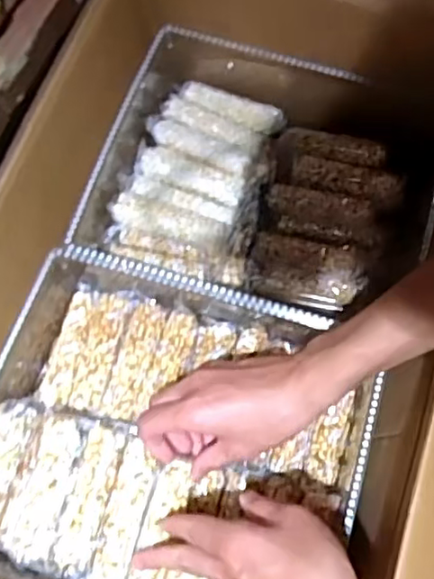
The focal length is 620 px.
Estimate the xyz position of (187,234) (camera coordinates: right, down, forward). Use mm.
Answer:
(-24, -50, 569)

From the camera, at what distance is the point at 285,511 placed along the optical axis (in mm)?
403

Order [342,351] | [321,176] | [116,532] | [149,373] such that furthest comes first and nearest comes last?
[321,176], [149,373], [116,532], [342,351]

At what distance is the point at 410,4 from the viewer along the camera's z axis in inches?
20.03

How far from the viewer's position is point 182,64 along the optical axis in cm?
68.2

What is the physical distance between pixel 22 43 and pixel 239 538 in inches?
16.15

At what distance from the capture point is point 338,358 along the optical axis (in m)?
0.41

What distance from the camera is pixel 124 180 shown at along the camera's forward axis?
0.61 meters

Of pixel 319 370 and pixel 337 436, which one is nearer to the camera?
pixel 319 370

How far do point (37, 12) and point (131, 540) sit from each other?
426mm

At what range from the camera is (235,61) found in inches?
25.38

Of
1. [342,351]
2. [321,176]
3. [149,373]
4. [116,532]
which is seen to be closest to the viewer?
[342,351]

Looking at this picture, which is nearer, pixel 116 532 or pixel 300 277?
pixel 116 532

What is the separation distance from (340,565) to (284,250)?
0.34 m

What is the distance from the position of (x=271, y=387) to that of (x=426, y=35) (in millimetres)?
328

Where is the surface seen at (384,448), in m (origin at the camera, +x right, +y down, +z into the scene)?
(0.147, 0.138, 0.534)

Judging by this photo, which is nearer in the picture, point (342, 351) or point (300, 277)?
point (342, 351)

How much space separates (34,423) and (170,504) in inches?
5.22

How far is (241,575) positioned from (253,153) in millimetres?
373

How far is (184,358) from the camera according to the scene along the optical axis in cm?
55.5

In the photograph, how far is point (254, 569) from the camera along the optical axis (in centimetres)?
38.0

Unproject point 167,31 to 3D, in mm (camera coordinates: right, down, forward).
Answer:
(-47, -256, 617)

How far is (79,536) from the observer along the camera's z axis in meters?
0.50
